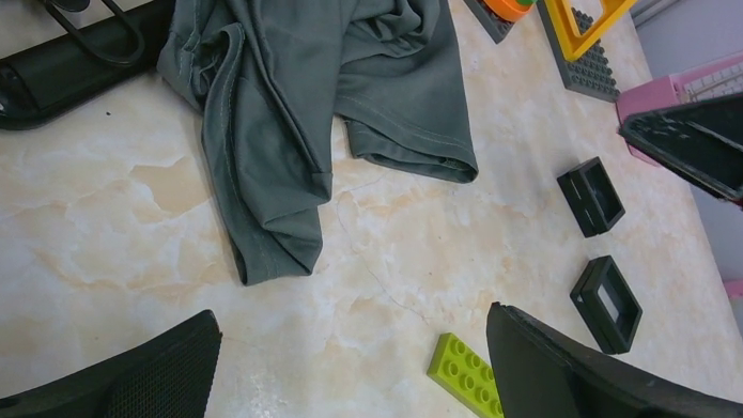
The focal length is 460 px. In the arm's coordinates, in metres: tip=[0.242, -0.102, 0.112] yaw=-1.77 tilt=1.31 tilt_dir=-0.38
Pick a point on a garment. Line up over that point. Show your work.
Garment: at (273, 64)
Spot straight below the gripper: (240, 360)
Error right in the picture ≈ -0.012 m (measured parallel to the ground, though from here the point appears right of the landing spot)
Error up in the picture ≈ 0.153 m
Picture right, in the arm's axes = (cos(yaw), sin(yaw)) = (cos(-1.77), sin(-1.77)) = (-0.198, -0.980)
Picture up, in the arm's axes = (-sin(yaw), cos(yaw)) = (0.980, -0.198)
Move = error right · picture right + error up · picture up = -0.012 · (-0.198, -0.980) + 0.153 · (0.980, -0.198) = (0.152, -0.019) m
New position = tip + move = (0.242, -0.102) + (0.152, -0.019) = (0.394, -0.121) m
Distance to move = √(0.152² + (-0.019)²) = 0.153 m
Already lined up (within 0.02 m)? 0.153 ≥ 0.02, so no
